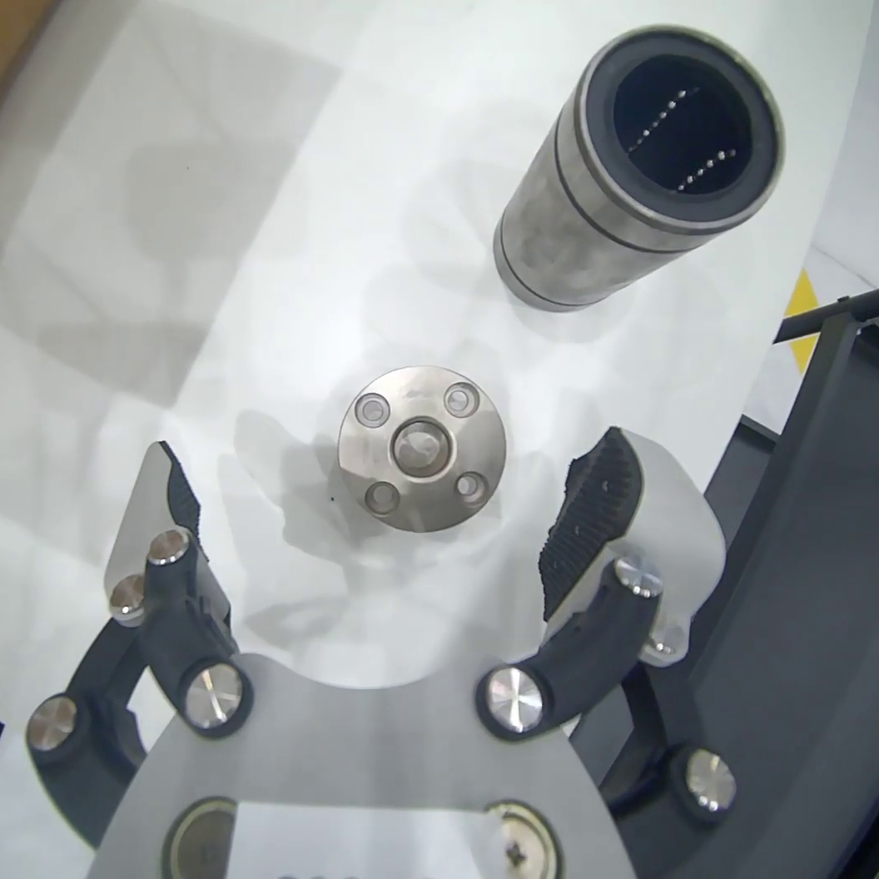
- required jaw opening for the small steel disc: 2.2 inches
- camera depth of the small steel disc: 5.1 inches
